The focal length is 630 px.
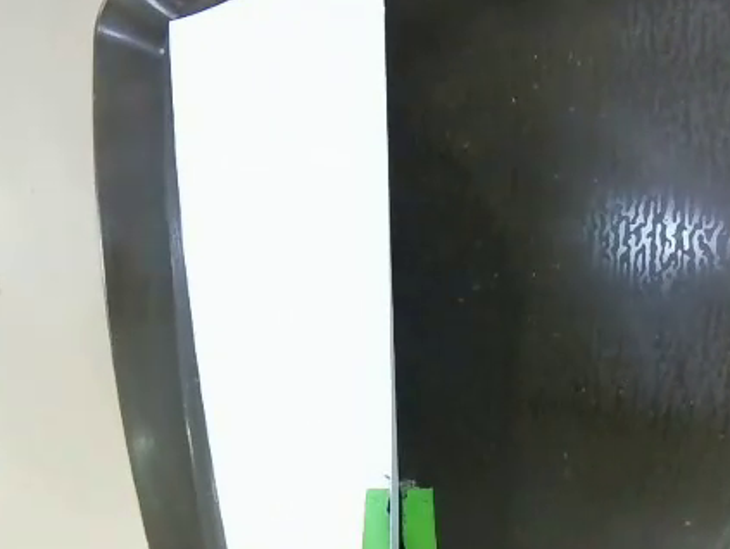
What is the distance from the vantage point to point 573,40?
0.164 metres

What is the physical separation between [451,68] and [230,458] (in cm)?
19.1

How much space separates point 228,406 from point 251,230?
0.294 feet

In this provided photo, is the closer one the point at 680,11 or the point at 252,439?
the point at 680,11

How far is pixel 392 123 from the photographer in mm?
196

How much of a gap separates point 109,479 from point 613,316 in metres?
0.321

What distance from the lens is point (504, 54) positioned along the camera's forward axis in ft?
0.578

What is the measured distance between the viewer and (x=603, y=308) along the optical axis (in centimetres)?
17.2

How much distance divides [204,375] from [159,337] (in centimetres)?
2.7

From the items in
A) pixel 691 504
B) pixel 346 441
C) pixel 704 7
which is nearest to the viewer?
pixel 704 7

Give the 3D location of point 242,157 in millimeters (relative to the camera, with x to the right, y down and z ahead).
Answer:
(-42, -41, 212)

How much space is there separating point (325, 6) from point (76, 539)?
418 millimetres

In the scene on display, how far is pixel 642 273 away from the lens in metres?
0.164

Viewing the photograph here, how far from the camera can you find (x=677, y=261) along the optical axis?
0.517 feet

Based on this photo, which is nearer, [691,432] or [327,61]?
[691,432]

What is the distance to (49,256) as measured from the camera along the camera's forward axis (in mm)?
350

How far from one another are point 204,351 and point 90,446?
0.160 meters

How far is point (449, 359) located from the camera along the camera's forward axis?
203 millimetres

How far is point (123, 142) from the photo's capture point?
251 millimetres

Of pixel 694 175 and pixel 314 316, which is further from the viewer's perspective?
pixel 314 316

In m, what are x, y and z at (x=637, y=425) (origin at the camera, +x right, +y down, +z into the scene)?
(0.081, 0.044, 0.170)

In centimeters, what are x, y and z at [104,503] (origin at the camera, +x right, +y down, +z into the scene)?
(-17.4, 14.7, 37.0)

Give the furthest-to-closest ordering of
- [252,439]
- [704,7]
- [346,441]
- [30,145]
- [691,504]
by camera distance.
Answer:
[30,145] > [252,439] > [346,441] > [691,504] > [704,7]
